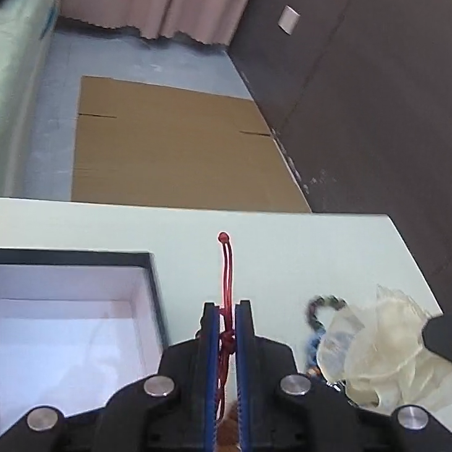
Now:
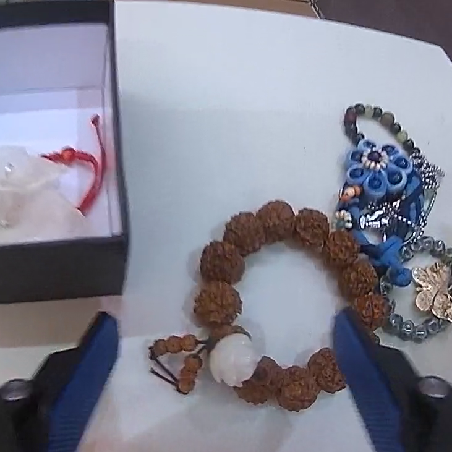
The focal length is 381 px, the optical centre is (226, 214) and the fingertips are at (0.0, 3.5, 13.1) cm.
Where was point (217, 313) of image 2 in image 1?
out of view
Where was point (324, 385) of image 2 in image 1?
out of view
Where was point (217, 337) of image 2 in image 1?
out of view
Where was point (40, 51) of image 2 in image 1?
[89, 280]
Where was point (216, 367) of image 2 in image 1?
out of view
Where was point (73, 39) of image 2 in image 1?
[115, 274]
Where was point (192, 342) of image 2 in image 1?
out of view
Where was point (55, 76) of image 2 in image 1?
[96, 292]
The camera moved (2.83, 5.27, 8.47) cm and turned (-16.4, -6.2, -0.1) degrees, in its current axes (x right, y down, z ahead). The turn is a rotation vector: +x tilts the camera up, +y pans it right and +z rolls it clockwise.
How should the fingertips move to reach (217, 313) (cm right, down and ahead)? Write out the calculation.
Same point in image 1: out of view, so can't triangulate
Depth ~ 14.8 cm
Right of the camera ~ -0.4 cm
Down from the camera ~ 4.0 cm
Offset = (right, down, depth) - fingertips = (-0.4, 4.0, 14.8) - (0.0, 3.5, 13.1) = (-0.4, 0.5, 1.7) cm
Between the fingers? no
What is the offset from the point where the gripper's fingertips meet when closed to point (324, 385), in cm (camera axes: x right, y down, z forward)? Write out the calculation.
Same point in image 1: out of view, so can't triangulate
Depth ~ 14.5 cm
Right of the camera ~ 4.1 cm
Down from the camera ~ 7.2 cm
Offset = (right, down, depth) - fingertips = (4.1, 7.2, 14.5) - (0.0, 3.5, 13.1) = (4.1, 3.7, 1.4) cm
Between the fingers? no
